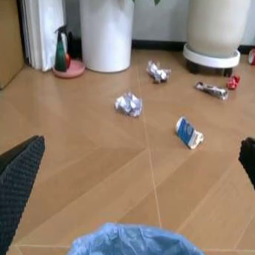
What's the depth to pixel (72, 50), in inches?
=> 72.7in
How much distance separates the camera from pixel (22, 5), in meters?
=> 1.451m
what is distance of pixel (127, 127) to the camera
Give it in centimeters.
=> 109.6cm
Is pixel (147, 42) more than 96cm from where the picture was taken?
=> yes
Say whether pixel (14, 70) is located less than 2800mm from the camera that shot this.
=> yes
